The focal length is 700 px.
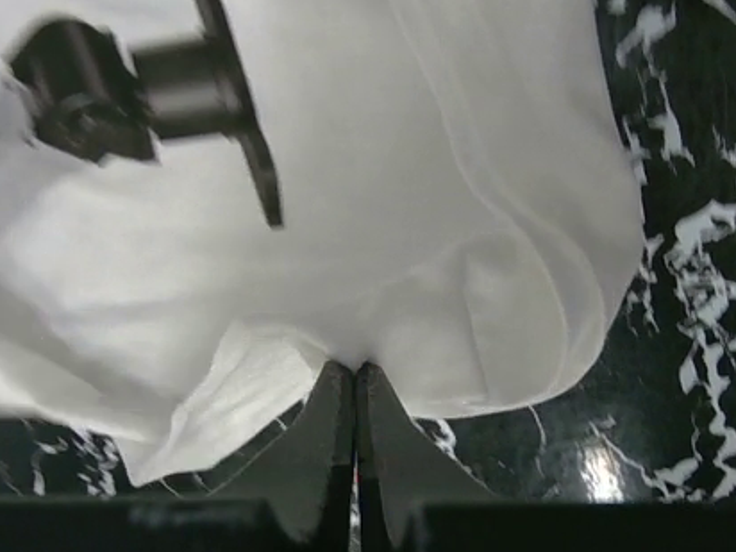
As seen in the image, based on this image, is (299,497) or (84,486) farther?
(84,486)

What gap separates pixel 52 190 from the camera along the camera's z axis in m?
0.303

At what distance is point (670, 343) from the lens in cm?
29.1

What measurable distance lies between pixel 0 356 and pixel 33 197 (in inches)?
2.84

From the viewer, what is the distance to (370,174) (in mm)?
277

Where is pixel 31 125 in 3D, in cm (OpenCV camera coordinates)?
(-14.0, -6.2, 29.0)

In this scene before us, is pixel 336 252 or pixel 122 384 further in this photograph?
pixel 122 384

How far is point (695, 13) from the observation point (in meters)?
0.236

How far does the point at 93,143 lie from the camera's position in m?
0.289

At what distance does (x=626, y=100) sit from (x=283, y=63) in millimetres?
126

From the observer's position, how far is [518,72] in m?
0.246

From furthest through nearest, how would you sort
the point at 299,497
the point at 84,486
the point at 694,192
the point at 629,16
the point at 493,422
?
1. the point at 84,486
2. the point at 493,422
3. the point at 694,192
4. the point at 629,16
5. the point at 299,497

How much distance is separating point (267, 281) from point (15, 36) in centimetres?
13.9

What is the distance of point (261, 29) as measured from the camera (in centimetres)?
25.9

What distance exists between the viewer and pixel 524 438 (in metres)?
0.324

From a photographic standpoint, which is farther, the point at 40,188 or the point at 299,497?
the point at 40,188

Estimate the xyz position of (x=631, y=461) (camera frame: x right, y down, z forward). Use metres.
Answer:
(0.121, 0.086, 0.320)

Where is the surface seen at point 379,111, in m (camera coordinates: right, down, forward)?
(0.004, -0.062, 0.266)

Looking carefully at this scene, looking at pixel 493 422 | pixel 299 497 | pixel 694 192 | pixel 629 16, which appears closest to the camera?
pixel 299 497

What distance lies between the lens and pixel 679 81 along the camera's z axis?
0.807ft

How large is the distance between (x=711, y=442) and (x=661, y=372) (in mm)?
44

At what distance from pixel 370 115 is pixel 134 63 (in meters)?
0.094

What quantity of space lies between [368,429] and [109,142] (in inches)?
8.87
